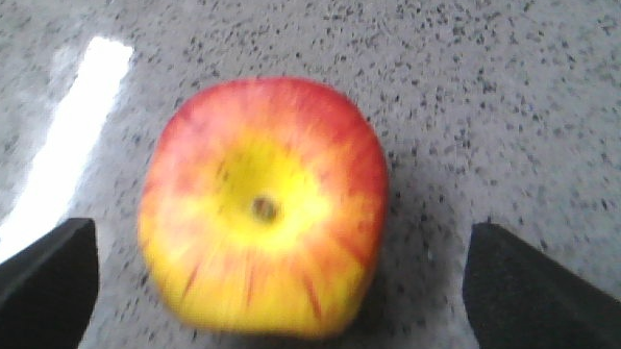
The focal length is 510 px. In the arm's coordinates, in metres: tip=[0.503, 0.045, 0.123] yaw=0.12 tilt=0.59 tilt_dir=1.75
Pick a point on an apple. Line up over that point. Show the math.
Apple: pixel (263, 207)
Going straight down, the gripper lands at: (287, 257)
Gap right in the image ≈ -0.006 m
Gap up in the image ≈ 0.011 m
Image right, in the arm's axes = (cos(yaw), sin(yaw)) = (cos(0.12), sin(0.12)) = (0.993, 0.120)
Image up, in the arm's axes = (-sin(yaw), cos(yaw)) = (-0.120, 0.993)
Move = gap right × image right + gap up × image up = -0.006 × (0.993, 0.120) + 0.011 × (-0.120, 0.993) = (-0.007, 0.010) m
Target = tip + move = (0.503, 0.045) + (-0.007, 0.010) = (0.496, 0.055) m
Distance to move = √((-0.007)² + 0.010²) = 0.012 m
Lined up to begin with (within 0.02 m)? 0.012 < 0.02, so yes
